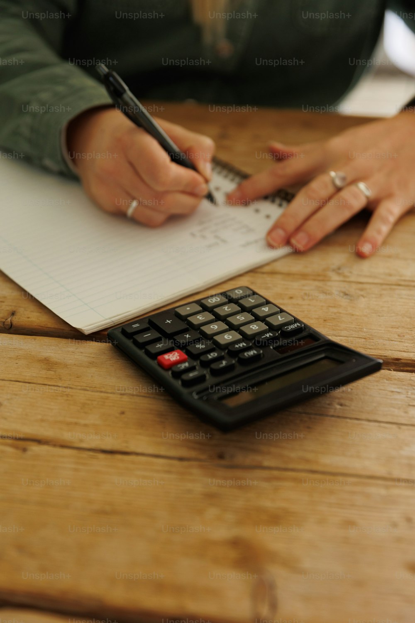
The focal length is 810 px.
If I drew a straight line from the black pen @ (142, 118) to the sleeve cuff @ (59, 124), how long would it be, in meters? 0.093
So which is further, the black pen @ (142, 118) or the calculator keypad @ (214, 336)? black pen
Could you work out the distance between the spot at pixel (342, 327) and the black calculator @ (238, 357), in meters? 0.090
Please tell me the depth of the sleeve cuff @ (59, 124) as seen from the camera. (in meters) 0.646
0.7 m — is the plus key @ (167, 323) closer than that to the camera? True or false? true
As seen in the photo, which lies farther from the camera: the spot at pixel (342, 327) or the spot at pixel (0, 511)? spot at pixel (342, 327)
